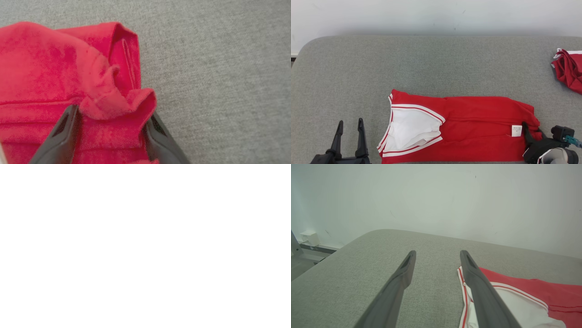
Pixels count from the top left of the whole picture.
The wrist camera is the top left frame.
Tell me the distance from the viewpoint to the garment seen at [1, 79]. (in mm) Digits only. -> 109
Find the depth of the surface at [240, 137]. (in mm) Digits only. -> 90
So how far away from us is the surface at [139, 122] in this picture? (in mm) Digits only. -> 90
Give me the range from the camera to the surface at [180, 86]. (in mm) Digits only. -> 108
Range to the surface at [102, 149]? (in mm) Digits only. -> 88
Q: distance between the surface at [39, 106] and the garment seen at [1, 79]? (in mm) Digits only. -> 36
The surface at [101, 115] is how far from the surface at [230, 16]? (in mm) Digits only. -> 103
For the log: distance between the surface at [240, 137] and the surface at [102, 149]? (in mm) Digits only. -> 63
